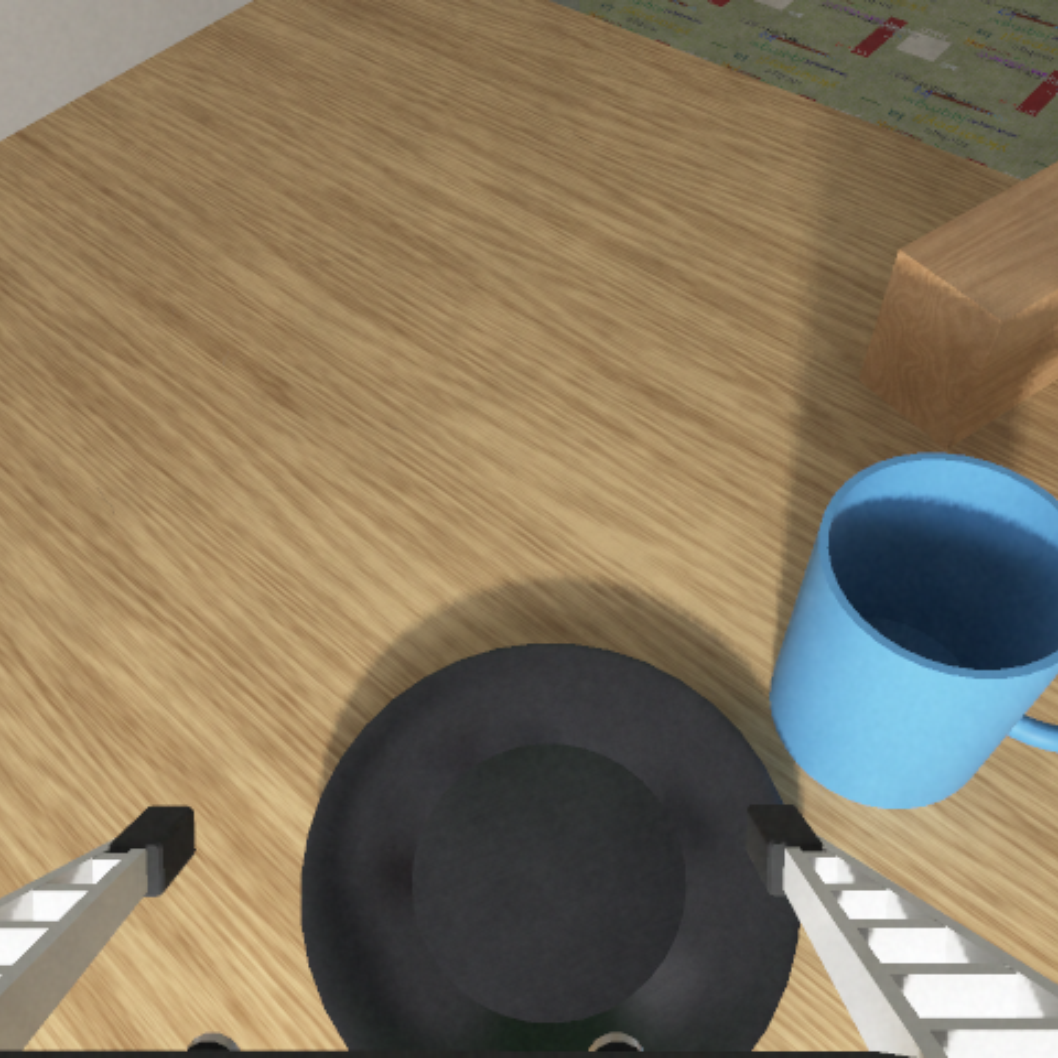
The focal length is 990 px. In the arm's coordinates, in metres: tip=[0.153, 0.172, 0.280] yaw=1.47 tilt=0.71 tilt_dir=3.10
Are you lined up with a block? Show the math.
Block: at (1012, 296)
Where the gripper would land if lowered straight down: (534, 1038)
Error right in the image ~ 0.209 m
Error up in the image ~ 0.268 m
Image right, in the arm's axes = (cos(yaw), sin(yaw)) = (cos(1.47), sin(1.47)) = (0.101, 0.995)
Image up, in the arm's axes = (-sin(yaw), cos(yaw)) = (-0.995, 0.101)
Move = error right * image right + error up * image up = 0.209 * (0.101, 0.995) + 0.268 * (-0.995, 0.101) = (-0.246, 0.235) m
Target = tip + move = (0.153, 0.172) + (-0.246, 0.235) = (-0.093, 0.407) m
Distance to move = sqrt((-0.246)**2 + 0.235**2) = 0.340 m
Lined up (within 0.02 m)? 0.340 >= 0.02, so no
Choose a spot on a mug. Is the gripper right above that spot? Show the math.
Mug: at (948, 600)
Where the gripper would land if lowered straight down: (534, 1038)
Error right in the image ~ 0.168 m
Error up in the image ~ 0.151 m
Image right, in the arm's axes = (cos(yaw), sin(yaw)) = (cos(1.47), sin(1.47)) = (0.101, 0.995)
Image up, in the arm's axes = (-sin(yaw), cos(yaw)) = (-0.995, 0.101)
Move = error right * image right + error up * image up = 0.168 * (0.101, 0.995) + 0.151 * (-0.995, 0.101) = (-0.133, 0.182) m
Target = tip + move = (0.153, 0.172) + (-0.133, 0.182) = (0.020, 0.354) m
Distance to move = sqrt((-0.133)**2 + 0.182**2) = 0.225 m
Lined up (within 0.02 m)? 0.225 >= 0.02, so no
